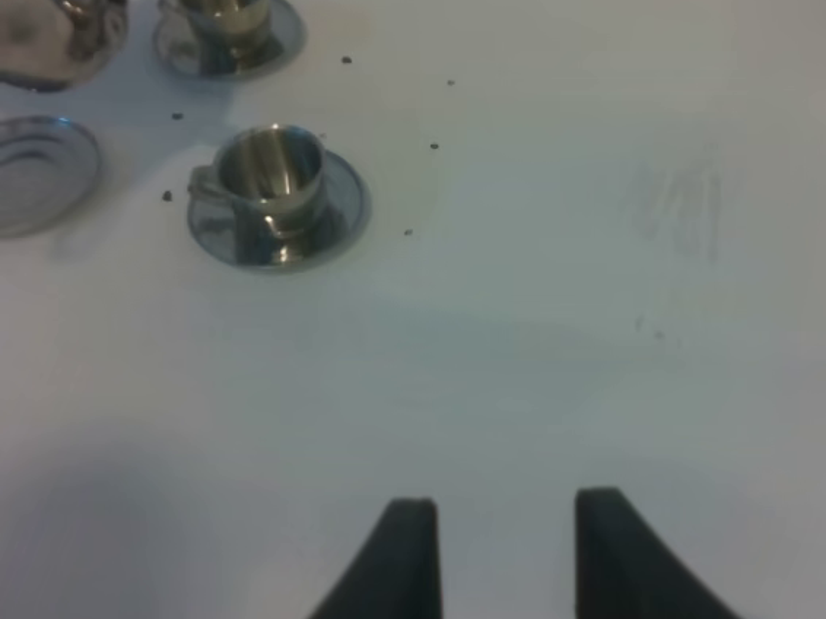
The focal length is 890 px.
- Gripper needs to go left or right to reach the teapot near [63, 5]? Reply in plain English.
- In the photo, the teapot near [63, 5] is found to the left of the gripper.
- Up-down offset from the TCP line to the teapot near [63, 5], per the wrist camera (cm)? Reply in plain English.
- The up/down offset of the teapot near [63, 5] from the tool axis, in the gripper's frame, is 4.4 cm up.
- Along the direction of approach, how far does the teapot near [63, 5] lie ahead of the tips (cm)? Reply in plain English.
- The forward distance from the fingertips along the gripper's pointing direction to the teapot near [63, 5] is 32.8 cm.
